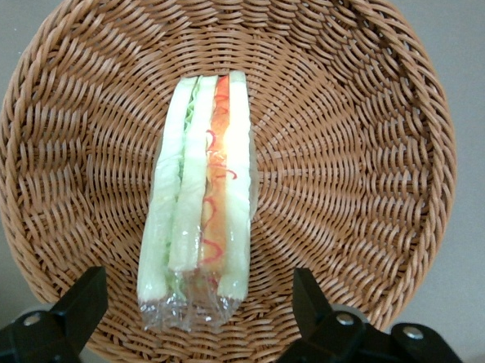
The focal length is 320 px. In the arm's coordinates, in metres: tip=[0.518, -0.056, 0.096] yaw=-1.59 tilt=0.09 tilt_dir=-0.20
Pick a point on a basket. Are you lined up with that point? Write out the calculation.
Basket: at (355, 136)
Going straight down, the gripper lands at: (202, 272)
Offset right in the image ≈ 0.113 m
Offset up in the image ≈ 0.071 m
Image right, in the arm's axes = (cos(yaw), sin(yaw)) = (cos(-1.59), sin(-1.59)) = (-0.019, -1.000)
Image up, in the arm's axes = (-sin(yaw), cos(yaw)) = (1.000, -0.019)
Move = offset right * image right + offset up * image up = 0.113 * (-0.019, -1.000) + 0.071 * (1.000, -0.019) = (0.069, -0.114) m
Target = tip + move = (0.518, -0.056) + (0.069, -0.114) = (0.587, -0.170) m
Length of the move = sqrt(0.069^2 + (-0.114)^2) = 0.133 m
Lined up (within 0.02 m)? 0.133 >= 0.02, so no
